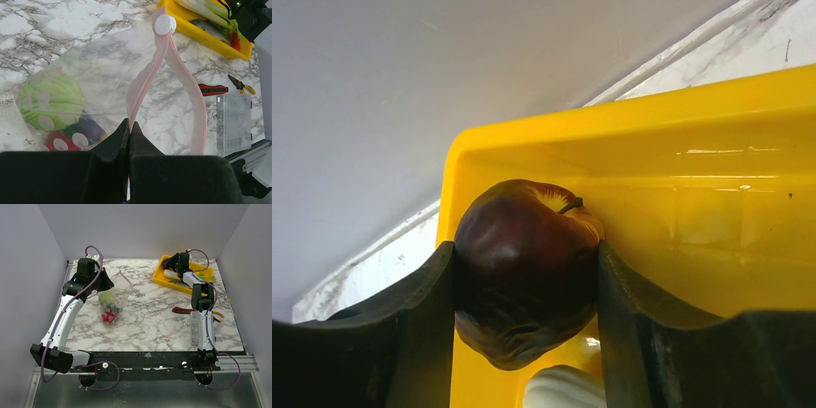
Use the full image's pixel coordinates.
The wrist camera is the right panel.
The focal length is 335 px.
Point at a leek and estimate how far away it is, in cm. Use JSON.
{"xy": [565, 391], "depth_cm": 13.8}
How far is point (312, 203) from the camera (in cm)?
27.7
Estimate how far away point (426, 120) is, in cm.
20.1
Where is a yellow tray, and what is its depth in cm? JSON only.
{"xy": [698, 162], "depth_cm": 12.5}
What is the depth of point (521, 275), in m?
0.114
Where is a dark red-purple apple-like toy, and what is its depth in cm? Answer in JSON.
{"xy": [518, 255], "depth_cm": 11.3}
